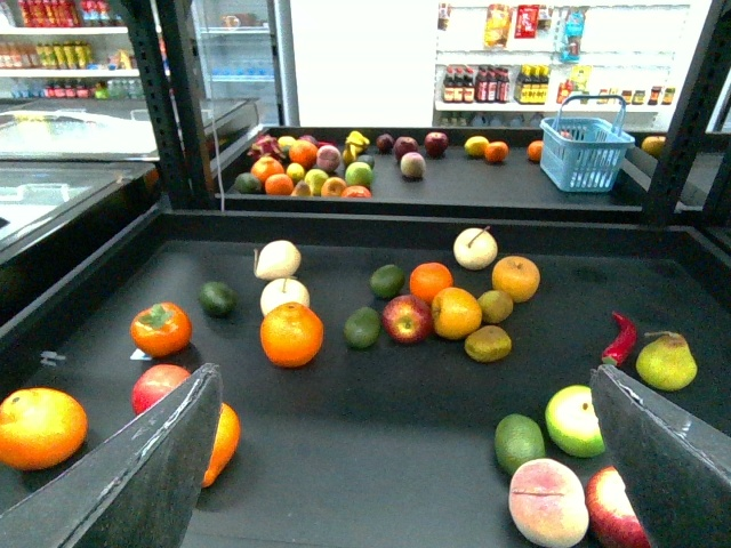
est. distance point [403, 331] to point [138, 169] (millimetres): 826
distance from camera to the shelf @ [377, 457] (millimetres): 571
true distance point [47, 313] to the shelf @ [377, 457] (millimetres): 587
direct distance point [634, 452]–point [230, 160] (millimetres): 1495
